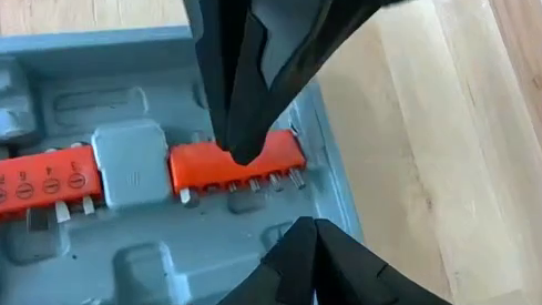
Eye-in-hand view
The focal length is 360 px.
> Relative to the camera, is pixel x=118, y=94 nearer than pixel x=60, y=215? Reply YES or NO.
NO
> Please estimate how far pixel x=118, y=94 lies from pixel x=459, y=12. In cm, please.
19.5 cm
> Looking at this photo, is pixel x=459, y=12 farther from the camera than pixel x=402, y=243? Reply YES or NO.
YES
> I want to know how far pixel x=181, y=97 is from the camera. In cm, please.
15.2 cm
> Please report the distance between the lens and pixel x=330, y=60. In cm, please.
17.9 cm
> What distance separates pixel x=135, y=57 from the camera? In cm, please.
14.3 cm
